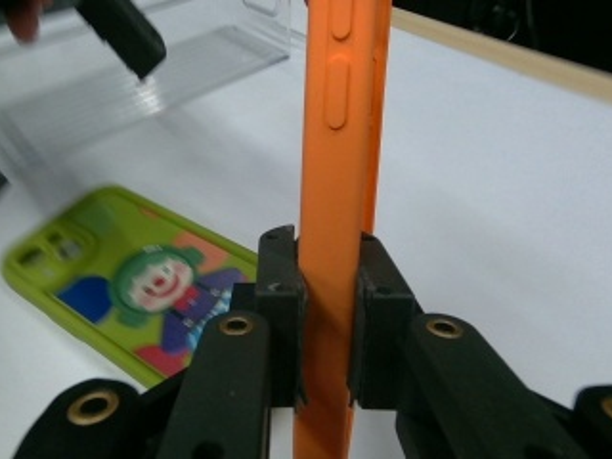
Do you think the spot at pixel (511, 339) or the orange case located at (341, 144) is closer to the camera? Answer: The orange case located at (341, 144).
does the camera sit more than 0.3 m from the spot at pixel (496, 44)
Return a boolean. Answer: True
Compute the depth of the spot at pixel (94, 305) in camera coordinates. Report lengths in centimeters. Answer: ~17.8 cm.
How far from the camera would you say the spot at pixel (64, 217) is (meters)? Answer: ~0.212 m.
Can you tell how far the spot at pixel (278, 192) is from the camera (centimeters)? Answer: ~24.7 cm.
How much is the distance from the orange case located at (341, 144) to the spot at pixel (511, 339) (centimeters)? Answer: ~15.3 cm.
